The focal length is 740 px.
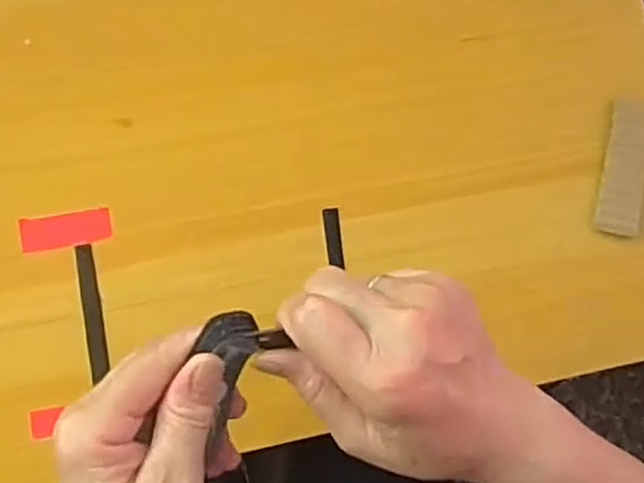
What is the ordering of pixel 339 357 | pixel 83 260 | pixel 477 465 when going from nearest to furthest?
pixel 339 357
pixel 477 465
pixel 83 260

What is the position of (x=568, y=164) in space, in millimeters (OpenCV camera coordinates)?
(154, -48, 454)

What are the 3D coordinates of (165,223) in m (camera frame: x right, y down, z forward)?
(-0.089, -0.010, 0.425)

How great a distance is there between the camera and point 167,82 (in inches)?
17.10

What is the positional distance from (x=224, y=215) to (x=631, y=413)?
0.828m

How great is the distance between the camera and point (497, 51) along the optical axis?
456 millimetres

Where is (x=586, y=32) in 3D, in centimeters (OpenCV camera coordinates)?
(16.7, -13.2, 45.9)

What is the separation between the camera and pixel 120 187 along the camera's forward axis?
0.422 metres

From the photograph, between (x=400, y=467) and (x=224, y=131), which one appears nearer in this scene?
(x=400, y=467)

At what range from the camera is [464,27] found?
45.5cm

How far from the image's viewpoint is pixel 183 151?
0.432 metres

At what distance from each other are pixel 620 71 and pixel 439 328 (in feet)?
0.831

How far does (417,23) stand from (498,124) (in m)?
0.080

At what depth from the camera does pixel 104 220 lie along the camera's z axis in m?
0.418

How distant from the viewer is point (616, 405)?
3.400ft

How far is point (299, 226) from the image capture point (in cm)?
43.4

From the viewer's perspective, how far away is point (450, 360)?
0.992 feet

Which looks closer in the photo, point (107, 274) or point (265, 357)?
point (265, 357)

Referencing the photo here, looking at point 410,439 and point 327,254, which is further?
point 327,254

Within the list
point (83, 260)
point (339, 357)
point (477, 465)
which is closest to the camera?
point (339, 357)

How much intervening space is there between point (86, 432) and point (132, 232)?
0.496 feet

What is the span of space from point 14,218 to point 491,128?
28.5cm

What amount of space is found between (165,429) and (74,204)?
16.7 cm
